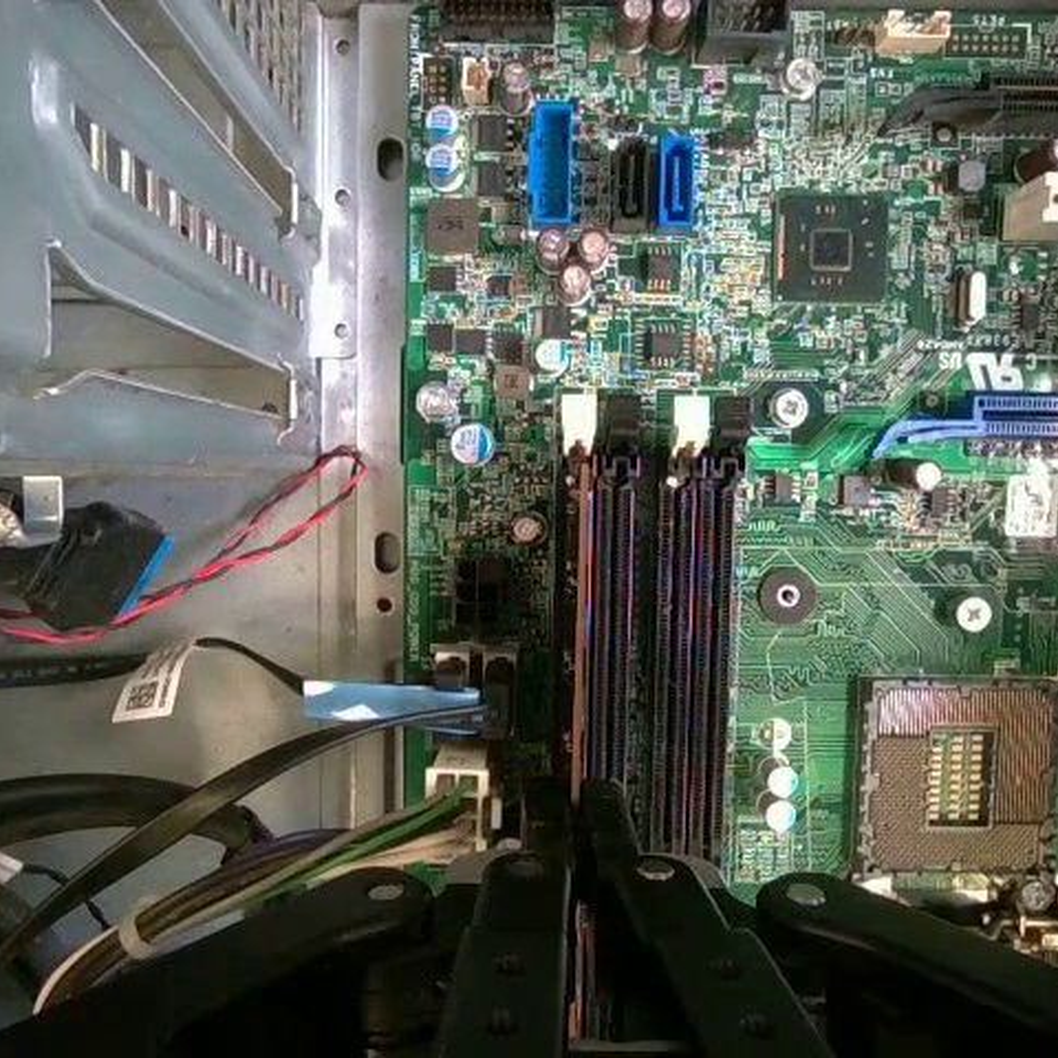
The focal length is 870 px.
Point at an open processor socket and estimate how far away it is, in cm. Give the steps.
Pixel: (957, 770)
Edges: (860, 776), (1054, 776)
Size in the image = 1054 − 860 = 194 px
Real size ≈ 4.1 cm
Distance from the camera = focal length × real size / size in the image = 870 × 4.1 / 194 = 18.4 cm
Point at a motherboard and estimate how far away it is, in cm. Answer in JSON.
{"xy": [862, 333], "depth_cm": 17.8}
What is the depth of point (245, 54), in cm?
13.3
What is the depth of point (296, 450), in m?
0.175
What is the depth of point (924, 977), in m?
0.089
